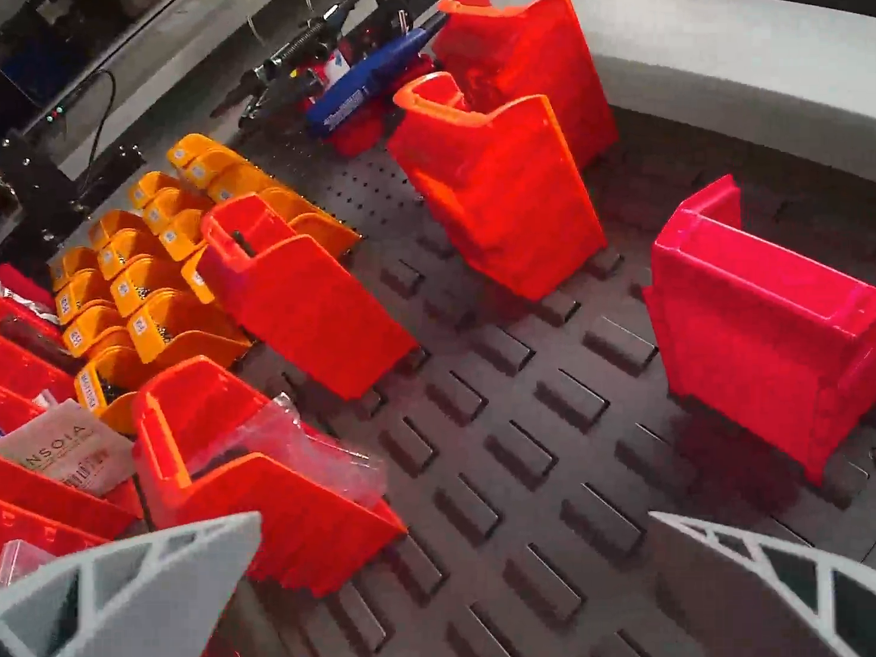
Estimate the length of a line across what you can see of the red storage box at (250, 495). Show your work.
Real span ≈ 17.5 cm
Edge pixels: (137, 394), (345, 580)
Span in pixels = sqrt((345 - 137)^2 + (580 - 394)^2) = 279 px
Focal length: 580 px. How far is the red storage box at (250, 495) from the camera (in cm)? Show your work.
Depth = focal length * real span / span in pixels = 580 * 17.5 / 279 = 36.4 cm
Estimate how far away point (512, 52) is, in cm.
39.7
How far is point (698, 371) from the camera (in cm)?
30.3
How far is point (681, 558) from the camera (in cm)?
9.8
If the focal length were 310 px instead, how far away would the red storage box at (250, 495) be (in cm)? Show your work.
Depth = focal length * real span / span in pixels = 310 * 17.5 / 279 = 19.4 cm
